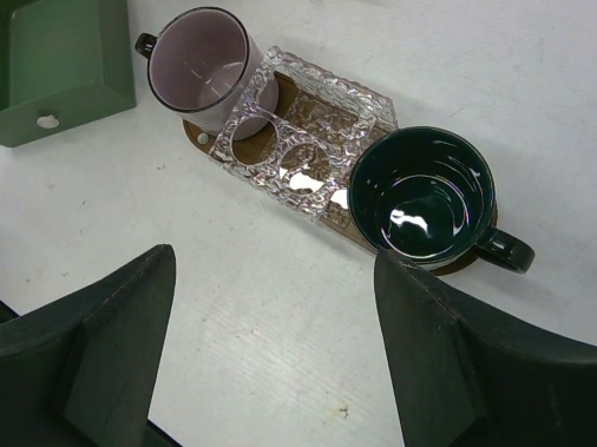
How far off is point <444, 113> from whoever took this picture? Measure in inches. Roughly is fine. 16 inches
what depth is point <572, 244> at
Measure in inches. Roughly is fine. 14 inches
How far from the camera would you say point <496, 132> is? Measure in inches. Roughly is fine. 15 inches
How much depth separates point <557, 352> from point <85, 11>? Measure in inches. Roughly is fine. 19 inches
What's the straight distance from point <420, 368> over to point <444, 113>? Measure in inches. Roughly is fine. 13 inches
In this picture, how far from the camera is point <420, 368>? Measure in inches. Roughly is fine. 4 inches
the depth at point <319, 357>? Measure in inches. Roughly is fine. 16 inches
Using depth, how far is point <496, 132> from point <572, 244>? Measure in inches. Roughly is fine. 4 inches
